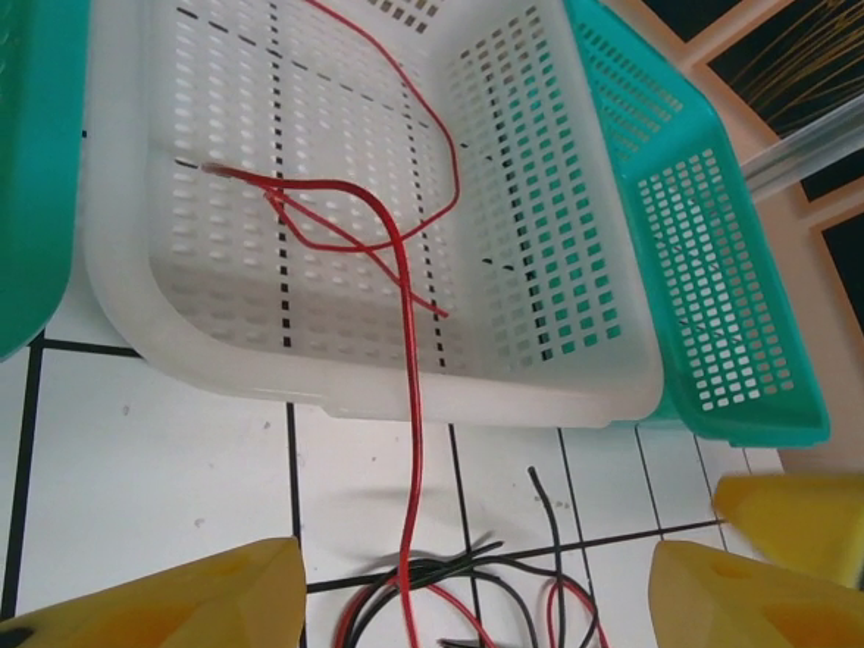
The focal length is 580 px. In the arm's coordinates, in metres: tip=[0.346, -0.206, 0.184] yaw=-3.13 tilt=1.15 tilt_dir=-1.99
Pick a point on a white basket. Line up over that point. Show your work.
White basket: pixel (250, 84)
Going straight down, the gripper lands at: (142, 628)
Error right in the image ≈ -0.020 m (measured in the arm's xy plane; from this camera angle, the point appears right of the landing spot)
Error up in the image ≈ 0.271 m
Image right, in the arm's axes = (cos(yaw), sin(yaw)) = (cos(-3.13), sin(-3.13)) = (-1.000, -0.012)
Image up, in the arm's axes = (-sin(yaw), cos(yaw)) = (0.012, -1.000)
Move = error right × image right + error up × image up = -0.020 × (-1.000, -0.012) + 0.271 × (0.012, -1.000) = (0.023, -0.271) m
Target = tip + move = (0.346, -0.206) + (0.023, -0.271) = (0.369, -0.477) m
Distance to move = √(0.023² + (-0.271)²) = 0.272 m
Lined up before moving (within 0.02 m)? 0.272 ≥ 0.02, so no
